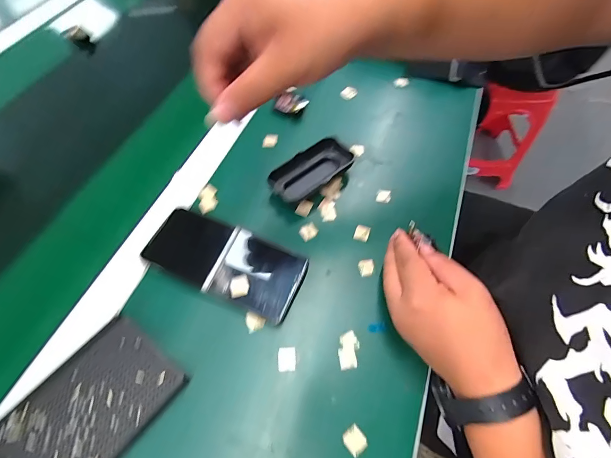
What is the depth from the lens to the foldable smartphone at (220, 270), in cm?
34.5
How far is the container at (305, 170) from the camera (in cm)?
40.9
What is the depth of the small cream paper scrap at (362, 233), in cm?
38.1
